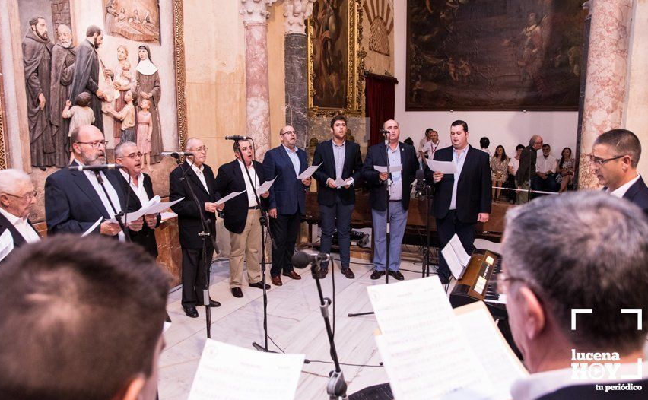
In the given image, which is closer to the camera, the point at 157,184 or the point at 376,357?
the point at 376,357

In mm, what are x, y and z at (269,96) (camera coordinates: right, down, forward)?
(-843, -1609, 7470)

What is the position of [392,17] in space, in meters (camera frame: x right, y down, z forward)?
(1.93, -5.16, 13.66)

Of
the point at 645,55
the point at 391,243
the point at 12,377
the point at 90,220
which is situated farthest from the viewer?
the point at 391,243

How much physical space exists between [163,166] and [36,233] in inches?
119

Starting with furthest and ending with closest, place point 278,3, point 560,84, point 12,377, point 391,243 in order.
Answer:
point 560,84 > point 278,3 > point 391,243 > point 12,377

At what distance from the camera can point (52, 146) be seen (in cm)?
450

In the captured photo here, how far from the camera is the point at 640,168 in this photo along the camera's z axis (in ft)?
17.3

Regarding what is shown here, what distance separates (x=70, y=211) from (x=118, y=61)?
2.33 metres

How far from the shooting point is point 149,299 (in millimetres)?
796

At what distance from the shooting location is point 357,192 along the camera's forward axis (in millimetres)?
7576

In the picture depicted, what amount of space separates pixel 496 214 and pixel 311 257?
17.2 feet

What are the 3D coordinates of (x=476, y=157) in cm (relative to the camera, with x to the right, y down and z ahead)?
(173, -48, 549)

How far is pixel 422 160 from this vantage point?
573 cm

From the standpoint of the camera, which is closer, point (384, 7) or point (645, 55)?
point (645, 55)

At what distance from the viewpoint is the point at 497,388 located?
1542 mm

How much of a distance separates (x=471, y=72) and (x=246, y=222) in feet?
32.8

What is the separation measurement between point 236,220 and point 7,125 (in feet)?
7.80

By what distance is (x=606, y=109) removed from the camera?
5.31m

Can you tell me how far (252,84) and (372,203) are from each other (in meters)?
2.41

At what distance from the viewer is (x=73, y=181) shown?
3596mm

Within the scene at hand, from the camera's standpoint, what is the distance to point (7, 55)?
4046 millimetres
